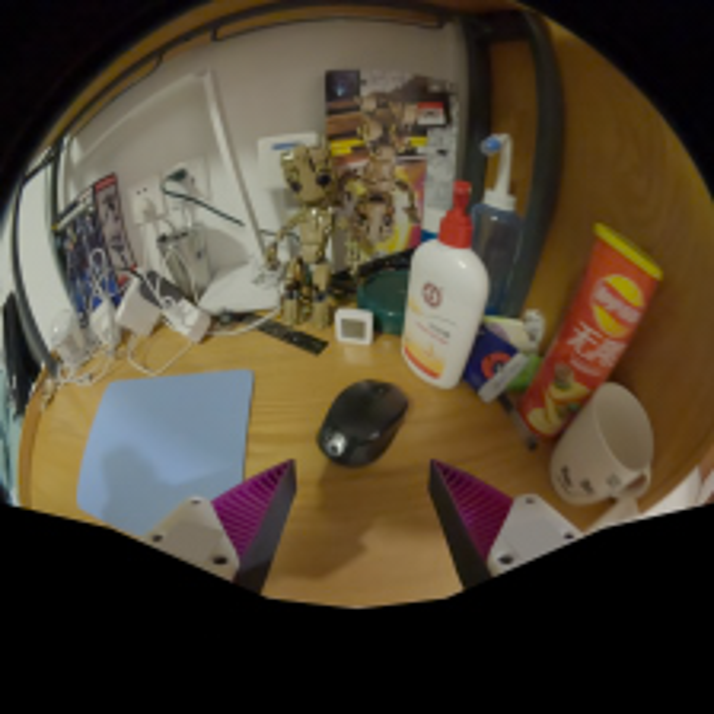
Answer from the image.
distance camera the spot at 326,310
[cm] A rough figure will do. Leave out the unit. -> 36
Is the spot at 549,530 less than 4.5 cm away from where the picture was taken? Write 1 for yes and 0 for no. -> 0
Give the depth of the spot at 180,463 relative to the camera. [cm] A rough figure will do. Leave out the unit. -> 22
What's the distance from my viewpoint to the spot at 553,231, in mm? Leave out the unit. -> 253
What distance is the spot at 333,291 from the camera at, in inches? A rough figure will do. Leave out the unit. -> 17
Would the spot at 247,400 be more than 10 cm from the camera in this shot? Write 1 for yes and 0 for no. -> 1
